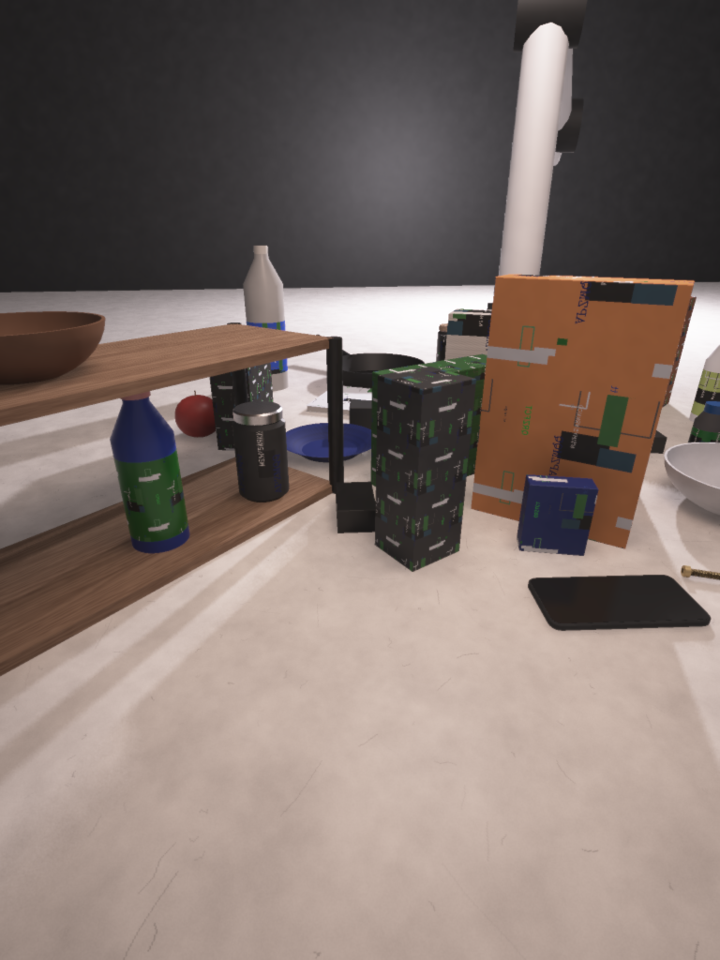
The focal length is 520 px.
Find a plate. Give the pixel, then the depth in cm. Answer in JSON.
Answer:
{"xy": [318, 441], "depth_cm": 91.4}

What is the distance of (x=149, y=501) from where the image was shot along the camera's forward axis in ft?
1.80

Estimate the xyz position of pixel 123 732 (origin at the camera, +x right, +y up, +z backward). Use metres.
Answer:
(-0.173, -0.185, -0.381)

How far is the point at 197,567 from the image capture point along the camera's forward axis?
57.1 cm

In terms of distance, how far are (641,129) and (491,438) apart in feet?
14.09

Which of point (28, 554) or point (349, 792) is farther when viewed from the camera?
point (28, 554)

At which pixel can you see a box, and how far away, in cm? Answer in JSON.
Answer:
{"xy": [355, 507], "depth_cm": 63.1}

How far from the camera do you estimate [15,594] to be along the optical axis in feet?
1.67

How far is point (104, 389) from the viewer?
0.44 m

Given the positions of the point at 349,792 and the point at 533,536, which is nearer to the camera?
the point at 349,792

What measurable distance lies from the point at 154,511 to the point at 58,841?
12.04 inches

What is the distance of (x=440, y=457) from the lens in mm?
525

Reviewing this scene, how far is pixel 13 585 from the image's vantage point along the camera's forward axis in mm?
521

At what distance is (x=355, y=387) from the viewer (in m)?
1.21

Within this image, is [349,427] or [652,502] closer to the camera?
[652,502]

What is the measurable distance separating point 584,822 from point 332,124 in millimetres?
3879

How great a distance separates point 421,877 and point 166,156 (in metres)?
3.85

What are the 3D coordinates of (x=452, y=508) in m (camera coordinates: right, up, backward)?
(0.100, -0.031, -0.566)

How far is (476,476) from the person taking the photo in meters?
0.67
